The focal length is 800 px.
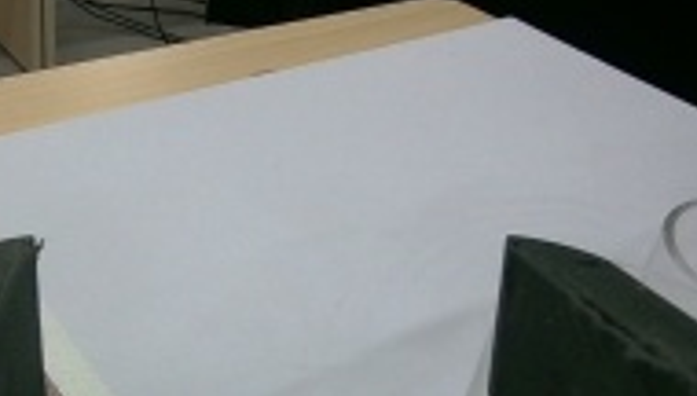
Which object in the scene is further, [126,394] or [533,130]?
[533,130]

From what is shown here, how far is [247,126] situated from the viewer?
1.440 ft

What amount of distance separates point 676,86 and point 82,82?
3.457ft

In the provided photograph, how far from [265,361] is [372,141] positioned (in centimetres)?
18.6

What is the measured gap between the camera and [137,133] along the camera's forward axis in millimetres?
409

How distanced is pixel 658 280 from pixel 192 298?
16.6cm

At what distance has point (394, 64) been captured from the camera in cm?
54.1

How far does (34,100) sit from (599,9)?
1.10 meters

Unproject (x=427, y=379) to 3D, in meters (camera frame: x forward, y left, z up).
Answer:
(0.308, -0.029, -0.069)

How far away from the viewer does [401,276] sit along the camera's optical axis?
0.36 metres

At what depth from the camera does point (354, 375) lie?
0.986 feet

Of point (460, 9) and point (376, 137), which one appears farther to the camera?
point (460, 9)

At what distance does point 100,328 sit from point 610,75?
16.74 inches

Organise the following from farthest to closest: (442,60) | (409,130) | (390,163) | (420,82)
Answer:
(442,60), (420,82), (409,130), (390,163)

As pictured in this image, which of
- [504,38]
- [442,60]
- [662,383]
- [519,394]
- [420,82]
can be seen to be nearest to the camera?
[662,383]

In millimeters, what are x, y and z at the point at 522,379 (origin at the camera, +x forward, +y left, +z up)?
(101, -21, -22)

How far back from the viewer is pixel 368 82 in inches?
20.19

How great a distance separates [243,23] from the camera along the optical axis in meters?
1.77

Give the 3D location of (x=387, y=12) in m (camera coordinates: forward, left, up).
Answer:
(0.675, -0.028, 0.151)

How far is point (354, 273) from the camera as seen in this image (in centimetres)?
35.2

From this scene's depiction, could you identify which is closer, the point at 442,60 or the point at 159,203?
the point at 159,203

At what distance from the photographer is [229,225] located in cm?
36.1

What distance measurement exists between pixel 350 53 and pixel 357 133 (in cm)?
15.4
